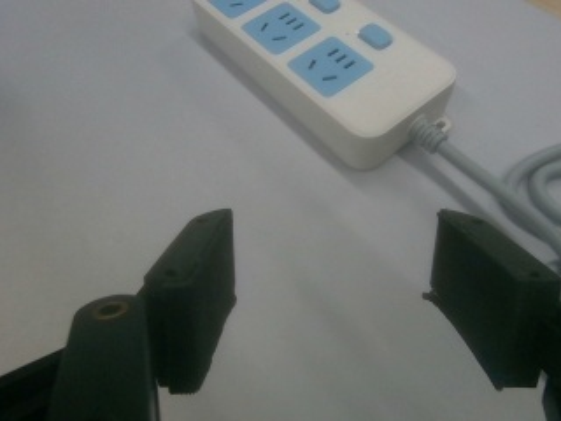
camera proximity the point at (99, 241) vs the point at (554, 265)	the point at (554, 265)
depth reading for the strip at (325, 71)	19.9 centimeters
